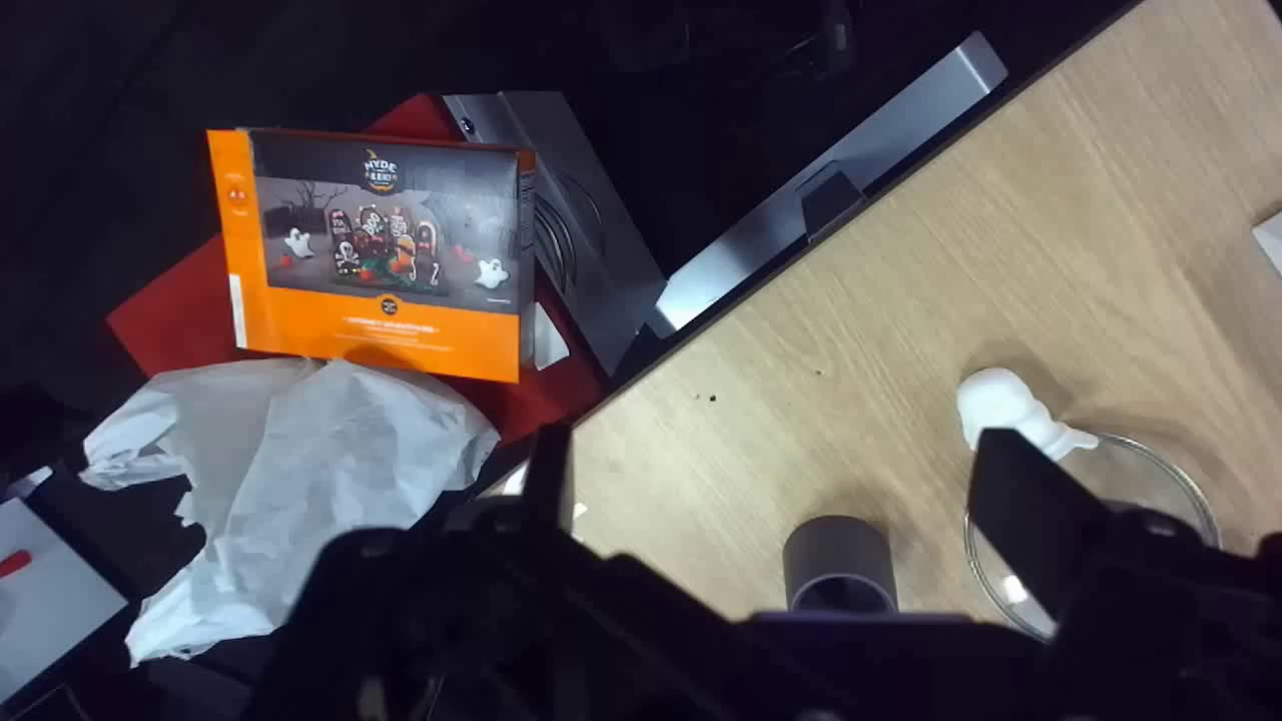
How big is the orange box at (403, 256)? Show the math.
Real size ≈ 37.2 cm
Edge pixels: (224, 242), (532, 266)
Size in pixels = sqrt((532 - 224)^2 + (266 - 242)^2) = 309 px
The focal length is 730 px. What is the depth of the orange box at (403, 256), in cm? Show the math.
Depth = focal length * real size / size in pixels = 730 * 37.2 / 309 = 87.9 cm
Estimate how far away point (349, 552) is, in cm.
10.4
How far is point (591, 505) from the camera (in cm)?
71.4
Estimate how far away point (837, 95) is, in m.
1.240
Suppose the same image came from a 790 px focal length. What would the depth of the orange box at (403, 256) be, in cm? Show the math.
Depth = focal length * real size / size in pixels = 790 * 37.2 / 309 = 95.1 cm
